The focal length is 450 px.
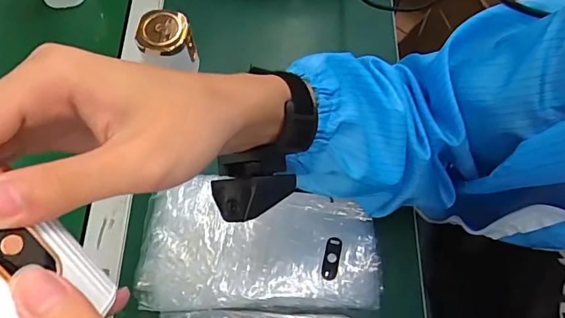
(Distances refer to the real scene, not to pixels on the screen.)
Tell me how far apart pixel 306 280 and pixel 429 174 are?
146 millimetres

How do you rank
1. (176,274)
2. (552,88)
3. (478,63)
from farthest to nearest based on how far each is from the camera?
(176,274), (478,63), (552,88)

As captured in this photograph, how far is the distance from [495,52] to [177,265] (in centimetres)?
32.5

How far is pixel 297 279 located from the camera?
0.411 metres

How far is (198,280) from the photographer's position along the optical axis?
408 millimetres

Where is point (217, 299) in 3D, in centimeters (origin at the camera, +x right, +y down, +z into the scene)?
(-5.9, 12.8, 40.4)

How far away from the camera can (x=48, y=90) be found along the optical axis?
0.184 m

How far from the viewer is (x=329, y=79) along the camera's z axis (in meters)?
0.313

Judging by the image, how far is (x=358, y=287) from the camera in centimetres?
40.8

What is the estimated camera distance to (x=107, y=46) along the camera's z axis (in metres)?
0.671

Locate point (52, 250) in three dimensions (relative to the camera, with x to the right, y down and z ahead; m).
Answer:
(-0.090, 0.036, 0.175)

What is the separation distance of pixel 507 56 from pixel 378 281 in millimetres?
223

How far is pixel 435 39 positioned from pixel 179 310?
104.2cm

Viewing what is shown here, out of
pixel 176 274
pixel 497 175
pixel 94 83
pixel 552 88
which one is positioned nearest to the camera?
pixel 94 83

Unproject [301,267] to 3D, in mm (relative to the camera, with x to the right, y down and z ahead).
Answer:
(17, 101, 415)

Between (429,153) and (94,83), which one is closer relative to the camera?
(94,83)

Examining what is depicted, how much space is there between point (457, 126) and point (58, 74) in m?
0.281

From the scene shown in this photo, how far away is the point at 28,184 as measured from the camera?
6.39 inches

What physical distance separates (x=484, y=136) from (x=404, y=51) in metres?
0.929

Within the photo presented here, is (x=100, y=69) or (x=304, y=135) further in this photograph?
(x=304, y=135)

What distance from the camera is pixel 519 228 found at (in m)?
0.338

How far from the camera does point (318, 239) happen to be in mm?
428

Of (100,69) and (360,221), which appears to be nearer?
(100,69)
